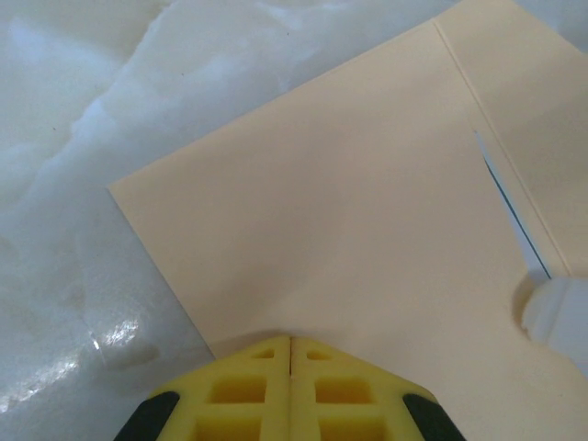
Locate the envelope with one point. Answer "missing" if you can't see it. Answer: (349,230)
